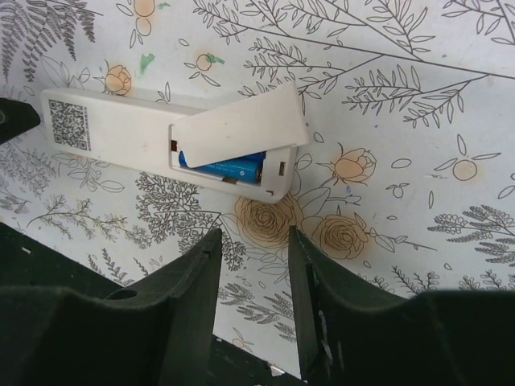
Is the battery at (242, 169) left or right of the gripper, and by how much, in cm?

0.6 left

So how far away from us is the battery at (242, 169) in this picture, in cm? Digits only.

14.8

